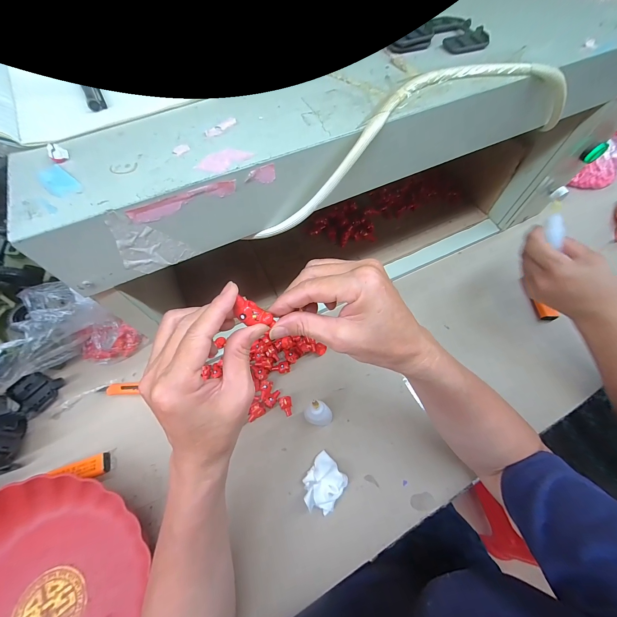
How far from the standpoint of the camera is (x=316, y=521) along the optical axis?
1.054 feet

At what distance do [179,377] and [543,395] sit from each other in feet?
1.522

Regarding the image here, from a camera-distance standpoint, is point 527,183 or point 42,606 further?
point 527,183

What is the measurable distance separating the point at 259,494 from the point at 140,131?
0.383m

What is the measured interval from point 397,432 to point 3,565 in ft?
1.523

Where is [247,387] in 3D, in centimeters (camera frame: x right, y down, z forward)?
(-4.3, 5.5, 19.5)

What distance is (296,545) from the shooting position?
312mm

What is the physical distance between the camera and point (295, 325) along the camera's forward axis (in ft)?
0.675

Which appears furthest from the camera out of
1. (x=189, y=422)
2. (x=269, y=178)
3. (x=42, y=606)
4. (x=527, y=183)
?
(x=527, y=183)

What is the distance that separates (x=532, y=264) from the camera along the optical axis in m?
0.354

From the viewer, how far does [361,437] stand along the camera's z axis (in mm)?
360

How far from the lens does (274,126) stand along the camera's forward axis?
20.8 centimetres

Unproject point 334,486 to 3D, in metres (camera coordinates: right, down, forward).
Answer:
(0.030, 0.201, 0.313)

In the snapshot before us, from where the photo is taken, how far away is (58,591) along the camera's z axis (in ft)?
0.960

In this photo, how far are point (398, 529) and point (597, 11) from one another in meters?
0.599

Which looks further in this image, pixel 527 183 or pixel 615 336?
pixel 527 183

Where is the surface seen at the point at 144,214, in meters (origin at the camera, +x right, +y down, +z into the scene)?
(-0.107, -0.061, 0.181)

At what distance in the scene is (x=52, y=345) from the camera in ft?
1.190

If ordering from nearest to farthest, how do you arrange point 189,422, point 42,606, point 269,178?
1. point 189,422
2. point 269,178
3. point 42,606

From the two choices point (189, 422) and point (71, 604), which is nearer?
point (189, 422)

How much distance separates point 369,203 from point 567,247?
29.8 centimetres

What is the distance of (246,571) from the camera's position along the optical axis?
0.301 meters

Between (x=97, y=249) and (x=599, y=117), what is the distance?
564 mm
